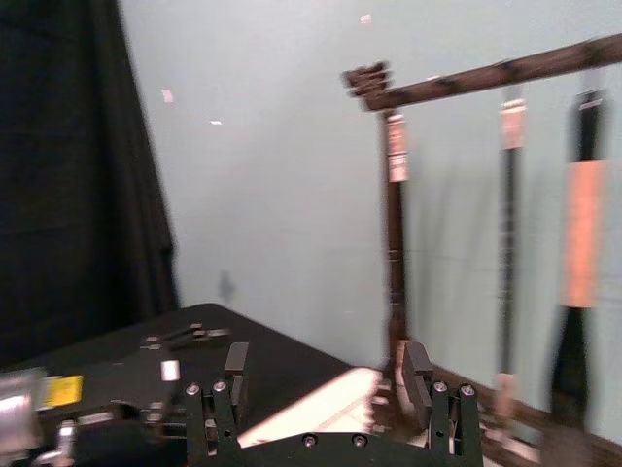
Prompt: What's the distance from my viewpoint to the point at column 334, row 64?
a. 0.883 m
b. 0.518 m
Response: b.

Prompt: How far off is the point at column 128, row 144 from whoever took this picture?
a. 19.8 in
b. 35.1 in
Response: b.

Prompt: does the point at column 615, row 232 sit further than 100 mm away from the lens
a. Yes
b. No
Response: a.

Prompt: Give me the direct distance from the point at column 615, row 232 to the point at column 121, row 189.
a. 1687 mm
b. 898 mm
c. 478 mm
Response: b.

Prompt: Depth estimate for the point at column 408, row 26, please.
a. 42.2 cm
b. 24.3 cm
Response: a.

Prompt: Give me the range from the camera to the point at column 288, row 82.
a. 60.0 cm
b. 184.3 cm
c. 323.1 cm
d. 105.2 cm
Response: a.

